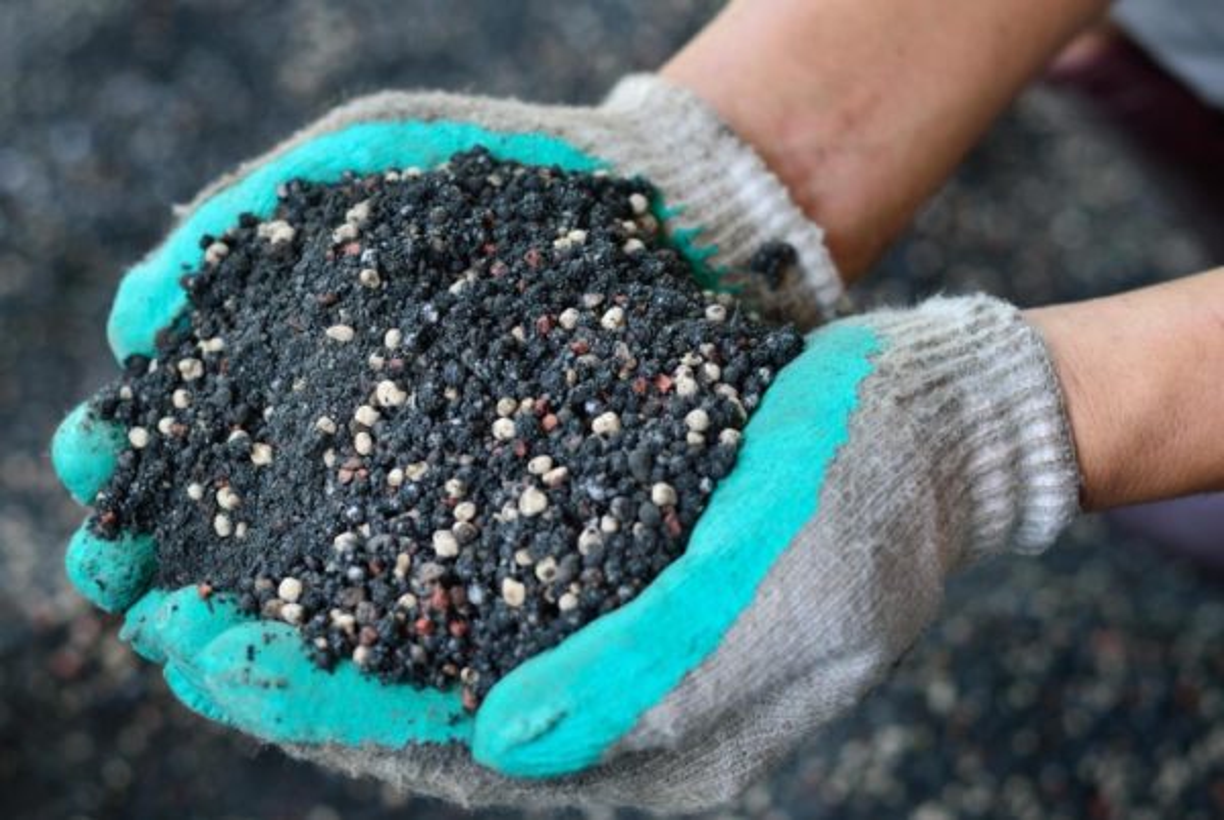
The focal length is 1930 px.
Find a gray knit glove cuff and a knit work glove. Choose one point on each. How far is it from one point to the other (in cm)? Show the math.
Gray knit glove cuff: at (984, 419), depth ≈ 44.0 cm
Knit work glove: at (755, 559), depth ≈ 40.5 cm
Offset across the image ≈ 6.2 cm
Depth offset = 44.0 - 40.5 = 3.5 cm
Total distance = √(offset across the image² + depth offset²) = √(6.2² + 3.5²) = 7.1 cm
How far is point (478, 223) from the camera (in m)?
0.457
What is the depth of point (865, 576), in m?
0.409
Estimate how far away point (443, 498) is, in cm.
42.3
